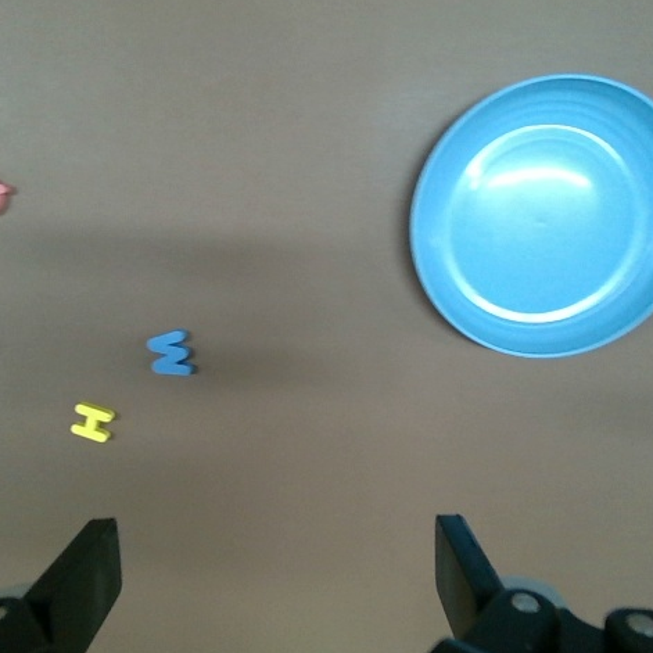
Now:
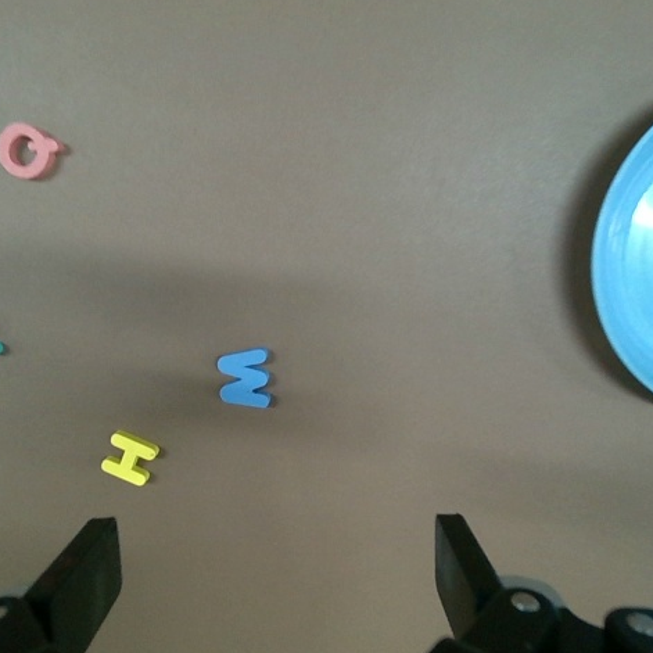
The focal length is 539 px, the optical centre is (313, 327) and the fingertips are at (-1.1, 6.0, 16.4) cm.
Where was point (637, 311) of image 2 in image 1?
[454, 273]
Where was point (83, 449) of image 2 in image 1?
[56, 418]
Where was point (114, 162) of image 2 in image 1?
[50, 196]
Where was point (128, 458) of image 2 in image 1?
[90, 422]
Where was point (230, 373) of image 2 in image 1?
[157, 351]
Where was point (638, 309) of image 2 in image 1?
[455, 272]
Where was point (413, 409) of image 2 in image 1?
[301, 365]
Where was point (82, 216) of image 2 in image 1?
[32, 240]
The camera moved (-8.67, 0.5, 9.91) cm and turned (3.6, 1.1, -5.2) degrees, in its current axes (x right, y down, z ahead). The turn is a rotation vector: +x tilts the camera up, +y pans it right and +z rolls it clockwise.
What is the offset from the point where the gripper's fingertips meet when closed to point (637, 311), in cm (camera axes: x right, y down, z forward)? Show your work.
Match in image 1: (454, 273)
Lens distortion: small
Corrected for the turn = (454, 273) rotated by (-3.6, -1.1, 5.2) degrees = (445, 320)
Disparity in x = 445 - 637 = -192 px
Pixels from centre = 445 - 313 = 132 px
Depth = (focal length * move right - pixels from centre * move ahead) / disparity = (539 * (-8.67) - 132 * 9.91) / (-192) = (-4673.13 - 1308.12) / (-192) = -5981.25 / (-192) = 31.2 cm
Right of the camera ≈ 19.0 cm
Down from the camera ≈ -1.0 cm
Offset = (right, down, depth) - fingertips = (19.0, -1.0, 31.2) - (-1.1, 6.0, 16.4) = (20.1, -7.0, 14.8) cm
Between the fingers? no
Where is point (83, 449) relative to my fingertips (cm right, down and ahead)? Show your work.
Match in image 1: (56, 418)
Lens distortion: small
Corrected for the turn = (56, 418) rotated by (-3.6, -1.1, 5.2) degrees = (31, 429)
Disparity in x = 31 - 83 = -52 px
Pixels from centre = 31 - 313 = -282 px
Depth = (focal length * move right - pixels from centre * move ahead) / disparity = (539 * (-8.67) - (-282) * 9.91) / (-52) = (-4673.13 - (-2794.62)) / (-52) = -1878.51 / (-52) = 36.1 cm
Right of the camera = (x - centre x) * depth / focal length = (83 - 313) * 36.1 / 539 = -15.4 cm
Down from the camera = (y - centre y) * depth / focal length = (449 - 327) * 36.1 / 539 = 8.2 cm
Offset = (right, down, depth) - fingertips = (-15.4, 8.2, 36.1) - (-1.1, 6.0, 16.4) = (-14.3, 2.2, 19.7) cm
Between the fingers? no
